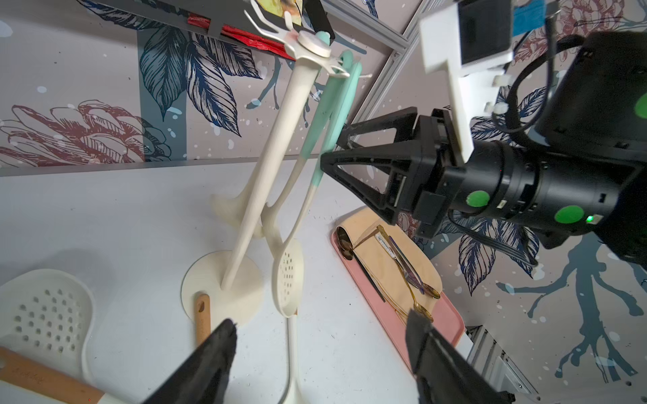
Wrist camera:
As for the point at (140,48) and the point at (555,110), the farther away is the point at (140,48).
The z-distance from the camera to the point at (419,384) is 8.6 centimetres.
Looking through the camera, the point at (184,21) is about 28.3 centimetres away.
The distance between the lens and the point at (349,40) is 63.4 centimetres.
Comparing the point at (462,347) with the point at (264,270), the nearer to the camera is the point at (264,270).
